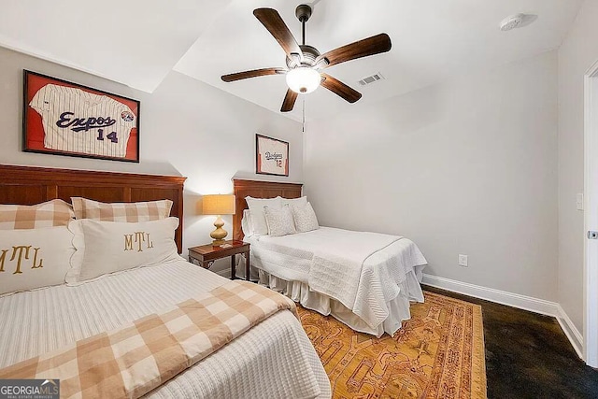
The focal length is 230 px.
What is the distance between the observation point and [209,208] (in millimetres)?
2639

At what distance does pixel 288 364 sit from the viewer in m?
1.04

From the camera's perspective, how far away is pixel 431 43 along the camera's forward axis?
2148 millimetres

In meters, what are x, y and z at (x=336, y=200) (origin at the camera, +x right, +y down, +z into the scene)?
(0.63, 0.02, 3.86)

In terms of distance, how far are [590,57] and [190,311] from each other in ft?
9.80

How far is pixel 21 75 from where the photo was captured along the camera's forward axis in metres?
1.70

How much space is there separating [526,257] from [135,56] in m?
4.07

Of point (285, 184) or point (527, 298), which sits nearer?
point (527, 298)

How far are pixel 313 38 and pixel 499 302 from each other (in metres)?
3.30

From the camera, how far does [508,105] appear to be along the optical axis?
2.46 meters

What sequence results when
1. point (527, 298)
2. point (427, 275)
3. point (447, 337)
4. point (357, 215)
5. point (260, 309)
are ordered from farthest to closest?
point (357, 215) > point (427, 275) > point (527, 298) > point (447, 337) > point (260, 309)

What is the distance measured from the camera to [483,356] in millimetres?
1677

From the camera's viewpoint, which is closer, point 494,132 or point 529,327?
point 529,327

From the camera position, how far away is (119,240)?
1.64 metres

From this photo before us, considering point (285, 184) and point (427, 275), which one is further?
point (285, 184)

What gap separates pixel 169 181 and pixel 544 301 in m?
3.99

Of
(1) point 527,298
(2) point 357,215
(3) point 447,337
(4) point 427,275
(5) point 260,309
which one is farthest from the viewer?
(2) point 357,215

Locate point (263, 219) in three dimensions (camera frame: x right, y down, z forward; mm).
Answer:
(-481, 262, 3080)

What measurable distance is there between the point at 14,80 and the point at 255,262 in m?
2.55

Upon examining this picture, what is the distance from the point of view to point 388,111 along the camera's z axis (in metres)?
3.29

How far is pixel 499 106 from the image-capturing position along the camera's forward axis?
250 cm

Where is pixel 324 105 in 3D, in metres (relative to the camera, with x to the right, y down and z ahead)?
(0.39, -1.45, 3.53)

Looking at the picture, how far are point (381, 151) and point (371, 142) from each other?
224 millimetres
